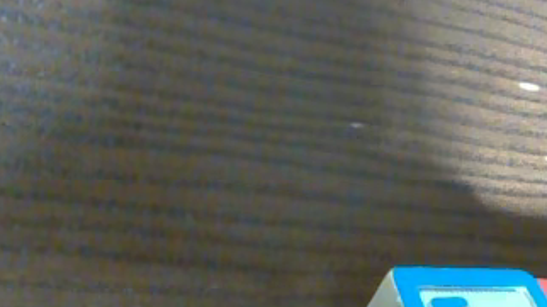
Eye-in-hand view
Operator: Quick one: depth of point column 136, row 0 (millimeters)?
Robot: 99 millimeters
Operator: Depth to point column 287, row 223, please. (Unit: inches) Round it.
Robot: 4 inches
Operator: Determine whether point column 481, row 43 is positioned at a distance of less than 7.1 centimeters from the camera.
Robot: No
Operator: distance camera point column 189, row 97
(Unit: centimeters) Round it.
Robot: 10 centimeters
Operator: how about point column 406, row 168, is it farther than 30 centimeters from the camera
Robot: No
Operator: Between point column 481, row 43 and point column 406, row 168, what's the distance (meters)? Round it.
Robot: 0.03 meters
